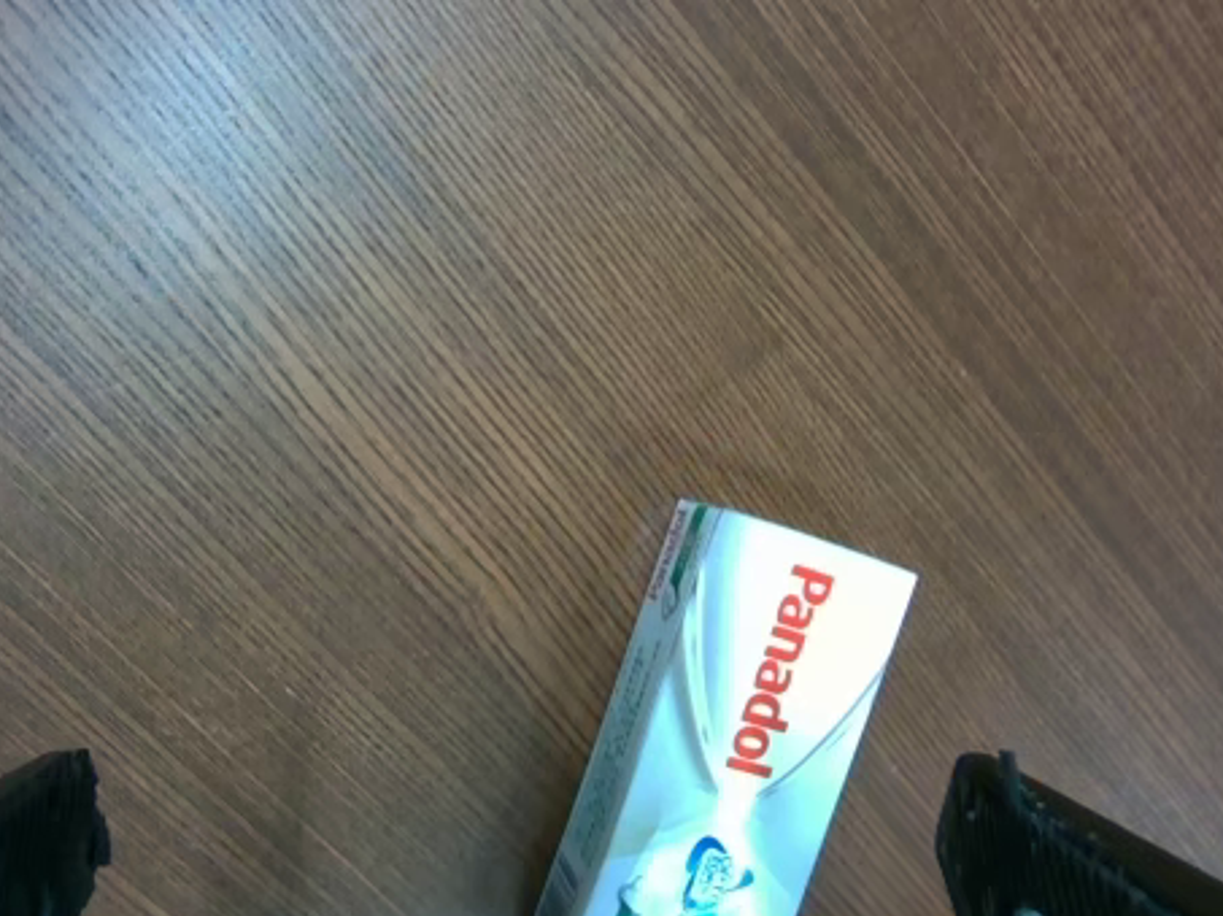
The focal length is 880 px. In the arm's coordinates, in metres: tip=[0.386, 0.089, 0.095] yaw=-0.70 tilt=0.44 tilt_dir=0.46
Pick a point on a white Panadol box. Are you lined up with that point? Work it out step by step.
White Panadol box: at (773, 606)
Going straight down, the gripper lands at: (436, 608)
Gap right in the picture ≈ 0.071 m
Gap up in the picture ≈ 0.002 m
Picture right, in the arm's axes = (cos(yaw), sin(yaw)) = (cos(-0.70), sin(-0.70)) = (0.765, -0.644)
Picture up, in the arm's axes = (-sin(yaw), cos(yaw)) = (0.644, 0.765)
Move = gap right × picture right + gap up × picture up = 0.071 × (0.765, -0.644) + 0.002 × (0.644, 0.765) = (0.056, -0.044) m
New position = tip + move = (0.386, 0.089) + (0.056, -0.044) = (0.442, 0.045) m
Distance to move = √(0.056² + (-0.044)²) = 0.071 m
Lined up (within 0.02 m)? 0.071 ≥ 0.02, so no
